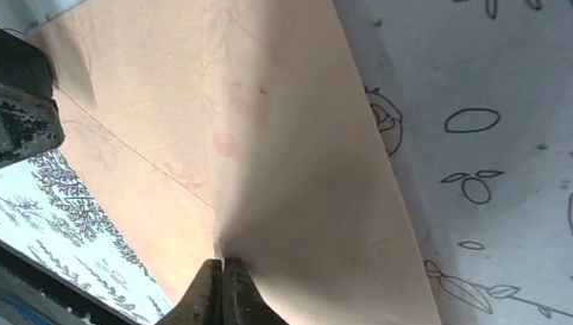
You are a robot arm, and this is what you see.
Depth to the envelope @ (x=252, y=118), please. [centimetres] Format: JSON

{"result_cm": 10.4}

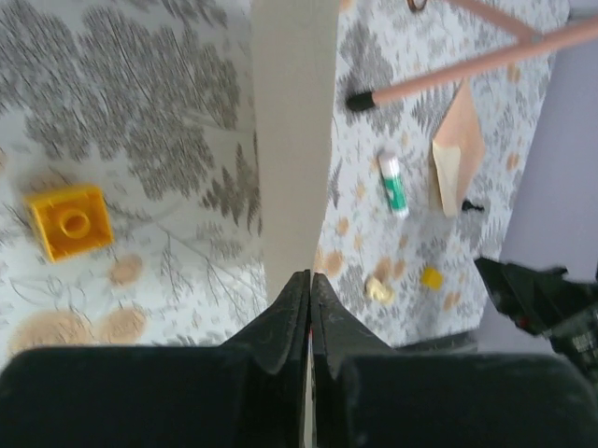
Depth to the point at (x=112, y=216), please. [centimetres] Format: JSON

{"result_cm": 24.3}

